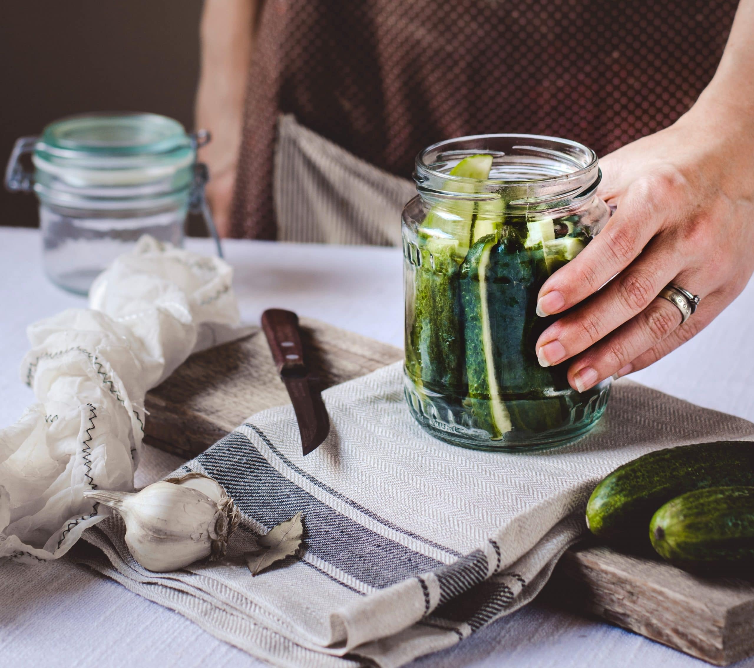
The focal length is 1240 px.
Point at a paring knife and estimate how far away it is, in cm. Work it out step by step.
Location: (296, 376)
Edges: (274, 308), (319, 444)
Size in pixels = sqrt((319 - 274)**2 + (444 - 308)**2) = 143 px
True size ~ 7.5 cm
Distance = focal length * true size / size in pixels = 1240 * 7.5 / 143 = 65.0 cm
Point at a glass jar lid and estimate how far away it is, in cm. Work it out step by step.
Location: (114, 148)
Edges: (34, 151), (194, 146)
Size in pixels = sqrt((194 - 34)**2 + (151 - 146)**2) = 160 px
True size ~ 10.6 cm
Distance = focal length * true size / size in pixels = 1240 * 10.6 / 160 = 82.2 cm
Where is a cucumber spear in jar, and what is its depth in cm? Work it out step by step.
Location: (443, 288)
Edges: (429, 390), (461, 161)
Size in pixels = sqrt((461 - 429)**2 + (390 - 161)**2) = 231 px
True size ~ 10.2 cm
Distance = focal length * true size / size in pixels = 1240 * 10.2 / 231 = 54.8 cm
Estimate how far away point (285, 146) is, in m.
1.078
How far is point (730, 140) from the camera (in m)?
0.592
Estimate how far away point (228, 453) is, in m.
0.569
